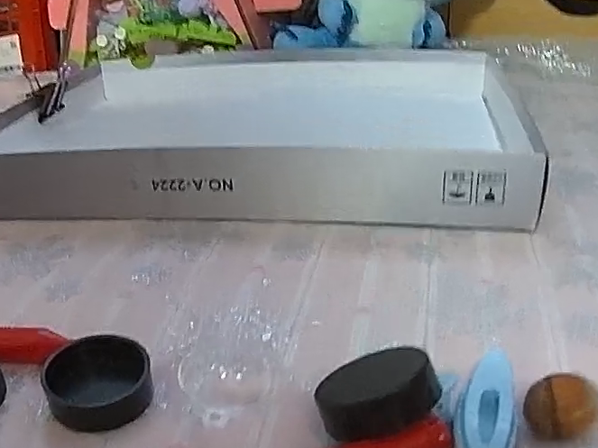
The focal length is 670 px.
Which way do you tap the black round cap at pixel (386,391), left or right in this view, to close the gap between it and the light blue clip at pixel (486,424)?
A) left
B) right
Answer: B
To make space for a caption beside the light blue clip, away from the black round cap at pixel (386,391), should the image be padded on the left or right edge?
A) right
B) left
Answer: A
